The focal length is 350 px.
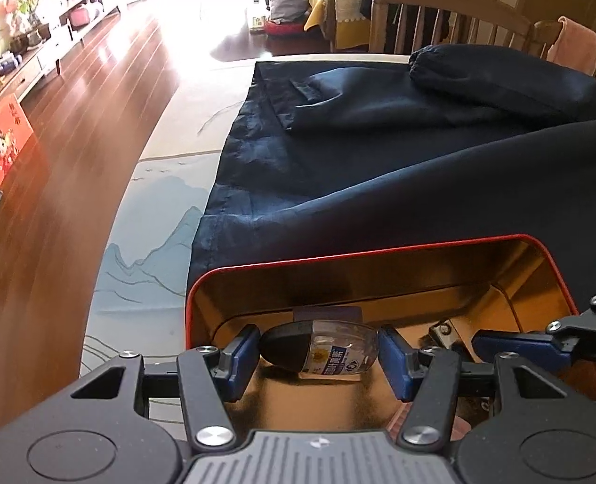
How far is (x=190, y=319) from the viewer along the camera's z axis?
0.14 m

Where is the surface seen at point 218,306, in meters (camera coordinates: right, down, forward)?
(-0.039, 0.031, 0.166)

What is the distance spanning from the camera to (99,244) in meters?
1.18

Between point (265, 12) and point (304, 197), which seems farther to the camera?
point (265, 12)

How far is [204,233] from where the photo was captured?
22.6 cm

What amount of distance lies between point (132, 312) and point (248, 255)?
0.276 ft

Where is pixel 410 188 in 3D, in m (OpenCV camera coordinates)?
(0.070, -0.034, 0.213)

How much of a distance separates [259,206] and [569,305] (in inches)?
8.15

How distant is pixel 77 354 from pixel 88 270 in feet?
1.05

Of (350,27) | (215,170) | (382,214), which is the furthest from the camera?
(350,27)

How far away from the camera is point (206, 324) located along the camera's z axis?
0.527ft

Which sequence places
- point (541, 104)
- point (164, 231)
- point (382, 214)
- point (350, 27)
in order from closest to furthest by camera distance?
point (382, 214), point (164, 231), point (541, 104), point (350, 27)

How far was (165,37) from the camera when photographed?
2.37m

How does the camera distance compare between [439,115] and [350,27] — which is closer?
[439,115]

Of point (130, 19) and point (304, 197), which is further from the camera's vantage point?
point (130, 19)

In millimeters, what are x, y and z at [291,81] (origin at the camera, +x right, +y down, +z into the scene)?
(-8, -166, 340)

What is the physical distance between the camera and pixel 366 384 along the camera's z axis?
174mm

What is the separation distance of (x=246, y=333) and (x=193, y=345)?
2.3cm

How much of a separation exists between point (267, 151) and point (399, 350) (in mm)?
212

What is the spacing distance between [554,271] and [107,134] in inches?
75.59

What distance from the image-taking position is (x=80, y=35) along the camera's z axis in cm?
227.3

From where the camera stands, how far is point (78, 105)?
1.79 meters

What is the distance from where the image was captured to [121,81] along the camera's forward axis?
194.2 centimetres
